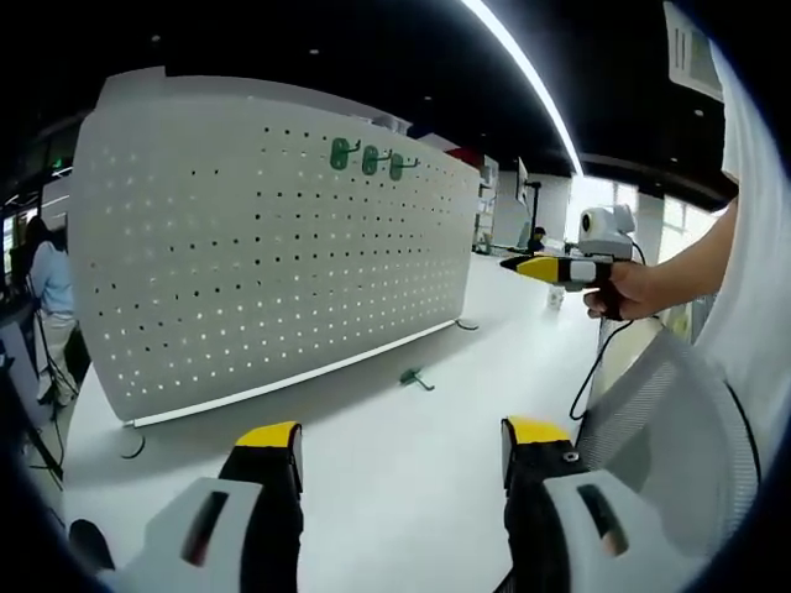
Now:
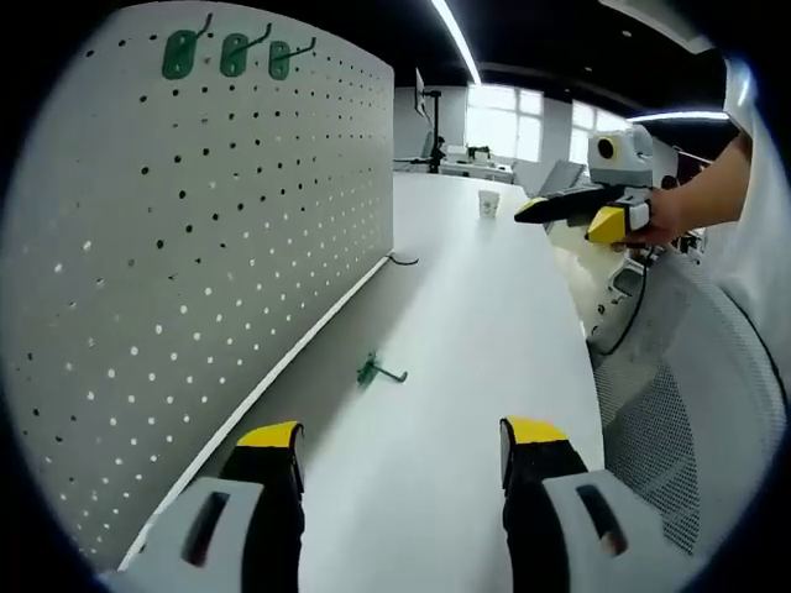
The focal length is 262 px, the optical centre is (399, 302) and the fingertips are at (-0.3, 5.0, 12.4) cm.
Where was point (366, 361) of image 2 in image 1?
[410, 372]
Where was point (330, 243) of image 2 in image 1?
[402, 297]
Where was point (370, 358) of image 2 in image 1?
[414, 371]
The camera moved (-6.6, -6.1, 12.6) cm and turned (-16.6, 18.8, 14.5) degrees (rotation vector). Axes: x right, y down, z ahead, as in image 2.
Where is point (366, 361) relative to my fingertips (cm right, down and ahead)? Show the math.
Same point in image 1: (410, 372)
Lens distortion: small
With the camera's turn undone = (410, 372) rotated by (16.6, -18.8, -14.5) degrees = (331, 302)
Disparity in y = 302 − 361 = -59 px
Pixels from centre = 302 − 302 = 0 px
Depth = (focal length × move down − pixels from centre × move ahead) / disparity = (262 × (-6.1) − 0 × 12.6) / (-59) = (-1598.2 − 0) / (-59) = -1598.2 / (-59) = 27.1 cm
Right of the camera ≈ -3.5 cm
Down from the camera ≈ 6.3 cm
Offset = (right, down, depth) − fingertips = (-3.5, 6.3, 27.1) − (-0.3, 5.0, 12.4) = (-3.2, 1.3, 14.7) cm
Is that point where the fingertips would close? no
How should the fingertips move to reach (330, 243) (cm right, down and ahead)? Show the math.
Same point in image 1: (402, 297)
Lens distortion: too large to triangulate
Depth by eye ≈ 31.2 cm
Right of the camera ≈ -8.6 cm
Down from the camera ≈ -7.2 cm
Offset = (right, down, depth) − fingertips = (-8.6, -7.2, 31.2) − (-0.3, 5.0, 12.4) = (-8.3, -12.2, 18.8) cm
Is that point where the fingertips would close? no
